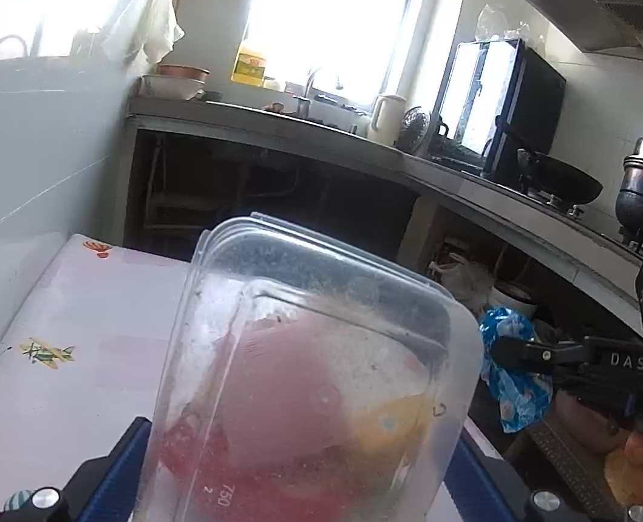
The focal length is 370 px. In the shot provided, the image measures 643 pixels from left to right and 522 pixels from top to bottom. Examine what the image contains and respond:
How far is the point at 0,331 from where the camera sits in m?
0.327

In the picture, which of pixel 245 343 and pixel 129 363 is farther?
pixel 129 363

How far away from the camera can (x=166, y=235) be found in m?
1.537

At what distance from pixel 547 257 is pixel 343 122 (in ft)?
3.867

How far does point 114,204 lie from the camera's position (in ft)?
3.429

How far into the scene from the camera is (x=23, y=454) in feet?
0.640

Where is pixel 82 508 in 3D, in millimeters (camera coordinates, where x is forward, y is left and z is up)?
(57, 54, -54)

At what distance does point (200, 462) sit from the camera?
0.079 meters

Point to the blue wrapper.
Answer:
[516,389]

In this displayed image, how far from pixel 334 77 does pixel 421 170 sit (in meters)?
0.801

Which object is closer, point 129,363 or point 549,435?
point 129,363

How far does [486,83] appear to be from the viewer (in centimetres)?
132.5

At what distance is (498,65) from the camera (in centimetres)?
122.9

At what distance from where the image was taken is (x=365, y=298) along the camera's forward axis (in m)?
0.095

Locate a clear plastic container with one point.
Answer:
(291, 414)

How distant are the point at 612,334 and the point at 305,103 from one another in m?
1.428

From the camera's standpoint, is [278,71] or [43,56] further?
[278,71]

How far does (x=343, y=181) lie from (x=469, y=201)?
0.670 meters

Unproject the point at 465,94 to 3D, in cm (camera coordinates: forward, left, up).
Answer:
(148.3, -64.6, 76.8)

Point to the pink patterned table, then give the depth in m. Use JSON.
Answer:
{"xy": [67, 341], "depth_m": 0.339}

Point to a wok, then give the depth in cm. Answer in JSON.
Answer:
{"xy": [558, 183], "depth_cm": 86.2}
